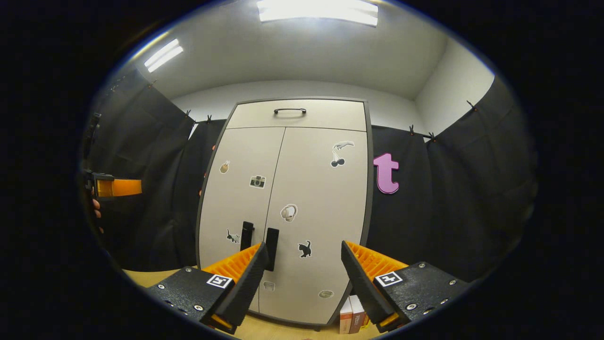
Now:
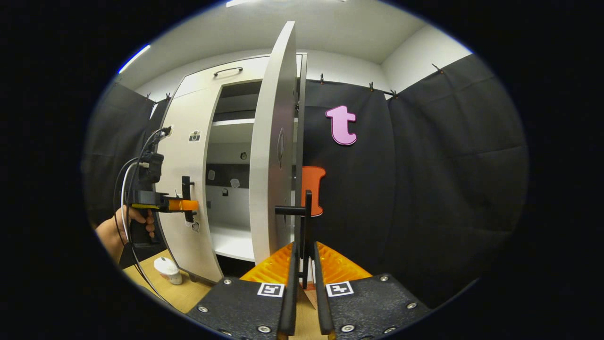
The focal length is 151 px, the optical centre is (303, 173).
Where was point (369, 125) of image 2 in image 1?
[410, 172]
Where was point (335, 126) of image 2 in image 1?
[380, 175]
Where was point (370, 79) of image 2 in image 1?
[408, 120]
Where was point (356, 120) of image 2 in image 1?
[399, 168]
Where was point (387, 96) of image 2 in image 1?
[425, 139]
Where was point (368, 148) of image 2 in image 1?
[408, 195]
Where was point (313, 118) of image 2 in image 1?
hidden
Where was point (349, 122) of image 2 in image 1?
[393, 170]
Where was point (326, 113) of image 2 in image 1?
[373, 161]
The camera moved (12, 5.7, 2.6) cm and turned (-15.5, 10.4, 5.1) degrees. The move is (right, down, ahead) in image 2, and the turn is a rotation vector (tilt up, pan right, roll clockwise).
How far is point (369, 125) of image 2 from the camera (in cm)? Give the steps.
Same point in image 1: (410, 172)
Lens distortion: too large to triangulate
Depth by eye ≈ 91.7 cm
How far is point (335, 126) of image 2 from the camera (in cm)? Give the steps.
Same point in image 1: (380, 175)
Lens distortion: too large to triangulate
Depth by eye ≈ 91.6 cm
